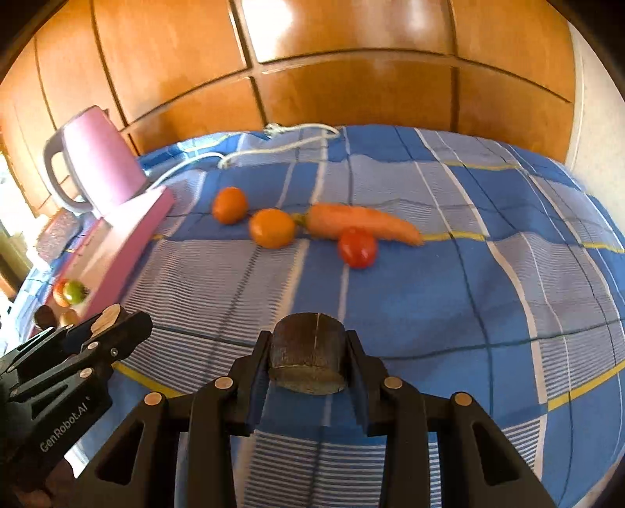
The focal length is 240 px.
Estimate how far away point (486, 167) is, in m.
0.25
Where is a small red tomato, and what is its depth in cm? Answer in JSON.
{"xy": [356, 244], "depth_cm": 16.7}
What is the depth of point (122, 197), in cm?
34.3
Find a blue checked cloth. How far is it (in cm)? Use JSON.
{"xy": [506, 311], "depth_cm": 11.9}
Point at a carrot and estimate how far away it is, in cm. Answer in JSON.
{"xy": [324, 219], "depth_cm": 19.0}
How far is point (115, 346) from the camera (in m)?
0.10
